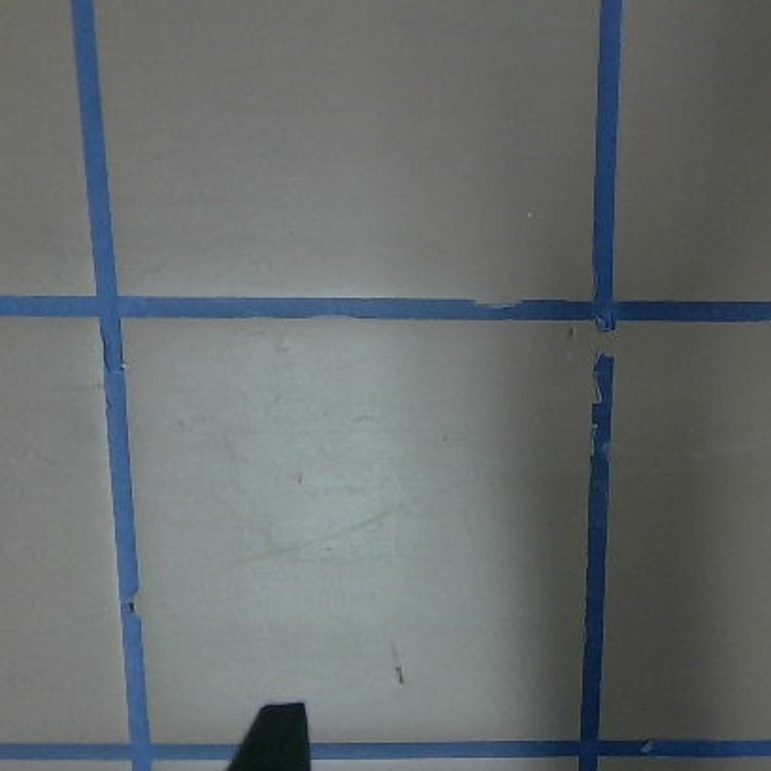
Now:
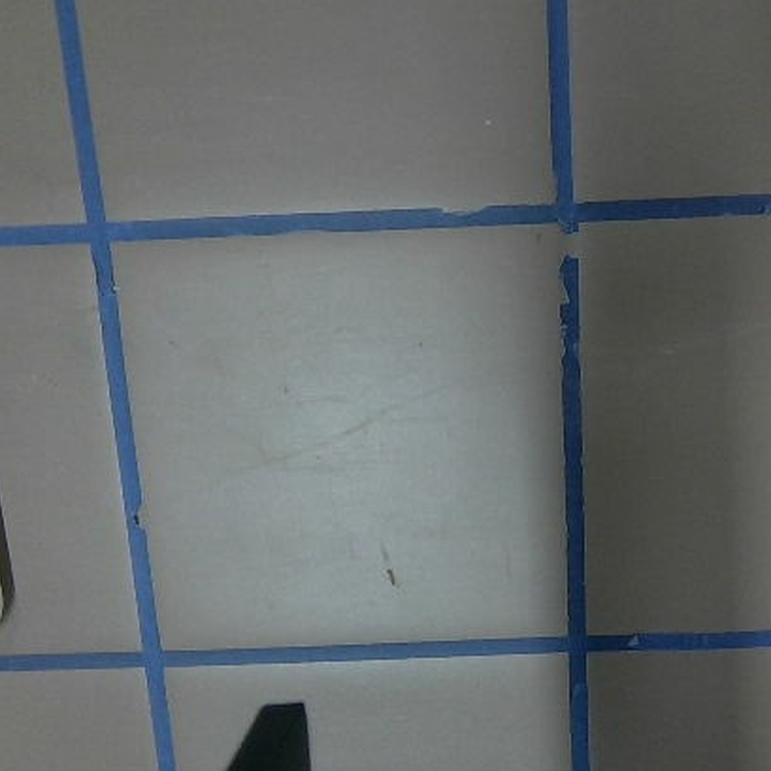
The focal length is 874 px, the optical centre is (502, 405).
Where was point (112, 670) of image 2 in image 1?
[96, 761]
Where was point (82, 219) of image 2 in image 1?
[91, 292]
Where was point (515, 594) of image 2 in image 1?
[528, 696]
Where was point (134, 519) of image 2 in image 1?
[129, 606]
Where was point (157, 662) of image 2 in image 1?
[145, 755]
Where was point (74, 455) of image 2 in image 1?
[68, 537]
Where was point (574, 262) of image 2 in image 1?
[608, 361]
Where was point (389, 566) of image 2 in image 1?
[397, 663]
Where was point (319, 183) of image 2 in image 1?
[348, 268]
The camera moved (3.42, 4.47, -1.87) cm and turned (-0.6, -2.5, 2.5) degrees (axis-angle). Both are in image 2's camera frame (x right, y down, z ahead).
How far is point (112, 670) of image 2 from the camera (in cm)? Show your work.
Same point in image 1: (96, 761)
Lens distortion: small
With the camera's turn undone = (96, 761) rotated by (0.6, 2.5, -2.5) degrees = (158, 760)
Shift in y = 760 - 670 = 90 px
Pixels from centre = 760 - 405 = 355 px
Depth = (focal length · move down - pixels from centre · move ahead) / shift = (874 · 4.47 - 355 · (-1.87)) / 90 = (3906.78 - (-663.85)) / 90 = 4570.63 / 90 = 50.8 cm
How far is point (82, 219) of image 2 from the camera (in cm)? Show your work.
Same point in image 1: (91, 292)
Lens distortion: small
With the camera's turn undone = (91, 292) rotated by (0.6, 2.5, -2.5) degrees = (132, 302)
Shift in y = 302 - 219 = 83 px
Pixels from centre = 302 - 405 = -103 px
Depth = (focal length · move down - pixels from centre · move ahead) / shift = (874 · 4.47 - (-103) · (-1.87)) / 83 = (3906.78 - 192.61) / 83 = 3714.17 / 83 = 44.7 cm
